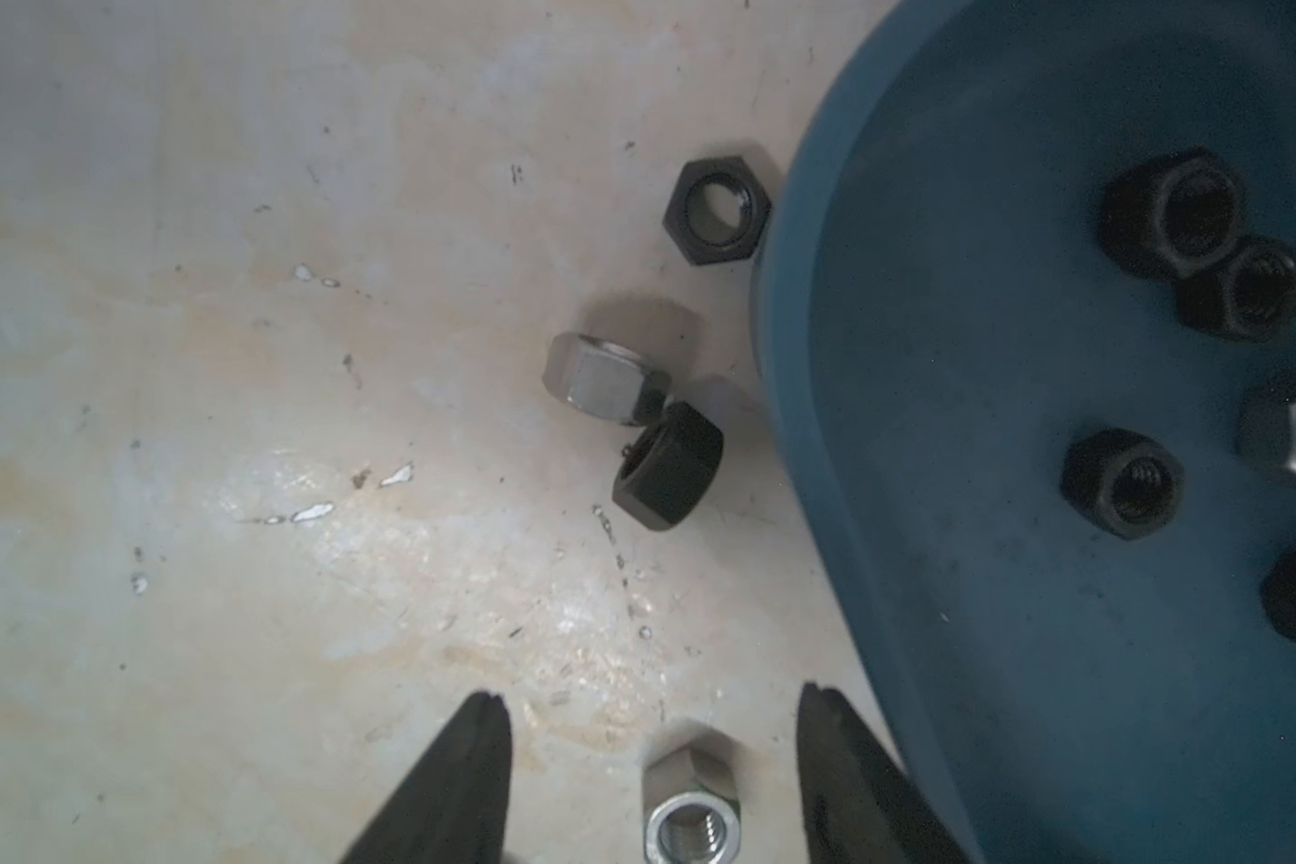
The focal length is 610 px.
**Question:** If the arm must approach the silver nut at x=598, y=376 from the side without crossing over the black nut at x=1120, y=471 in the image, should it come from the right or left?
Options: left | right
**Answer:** left

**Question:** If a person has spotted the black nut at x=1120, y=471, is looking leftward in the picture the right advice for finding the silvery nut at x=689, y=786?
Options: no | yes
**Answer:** yes

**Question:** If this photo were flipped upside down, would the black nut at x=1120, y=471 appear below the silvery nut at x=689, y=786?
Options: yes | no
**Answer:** yes

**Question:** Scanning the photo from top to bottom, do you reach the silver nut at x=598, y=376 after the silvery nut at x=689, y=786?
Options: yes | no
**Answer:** no

